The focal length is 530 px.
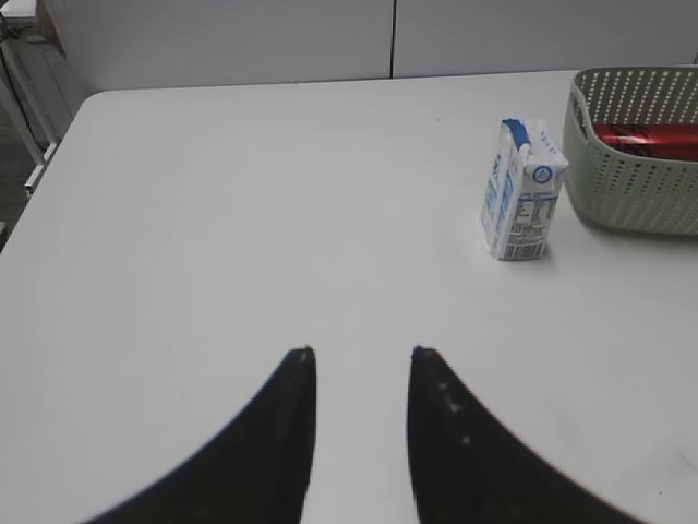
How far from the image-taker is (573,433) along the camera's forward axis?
0.36 m

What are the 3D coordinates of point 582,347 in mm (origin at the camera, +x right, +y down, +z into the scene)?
(174, 77, 403)

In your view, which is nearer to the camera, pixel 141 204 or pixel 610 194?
pixel 610 194

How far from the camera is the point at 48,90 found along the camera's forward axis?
84.2 cm

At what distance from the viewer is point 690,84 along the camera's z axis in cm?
53.5

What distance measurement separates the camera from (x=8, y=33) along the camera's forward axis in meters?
0.77

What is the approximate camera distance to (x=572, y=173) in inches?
19.53

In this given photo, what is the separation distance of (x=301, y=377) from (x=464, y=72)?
2.224 feet

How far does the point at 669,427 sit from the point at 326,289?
25.9cm

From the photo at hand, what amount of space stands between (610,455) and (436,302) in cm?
15.6

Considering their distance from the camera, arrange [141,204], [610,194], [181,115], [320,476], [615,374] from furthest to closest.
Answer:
[181,115]
[141,204]
[610,194]
[615,374]
[320,476]

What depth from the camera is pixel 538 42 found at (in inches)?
27.28

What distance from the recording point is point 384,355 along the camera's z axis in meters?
0.40

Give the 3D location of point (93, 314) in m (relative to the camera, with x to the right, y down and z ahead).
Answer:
(-0.201, 0.055, 0.424)

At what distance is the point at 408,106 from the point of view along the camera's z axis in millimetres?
650

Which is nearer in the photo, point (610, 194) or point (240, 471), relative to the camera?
point (240, 471)

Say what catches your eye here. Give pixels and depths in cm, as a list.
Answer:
- basket [634,186]: 43.7 cm

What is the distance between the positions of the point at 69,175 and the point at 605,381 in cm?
52.4
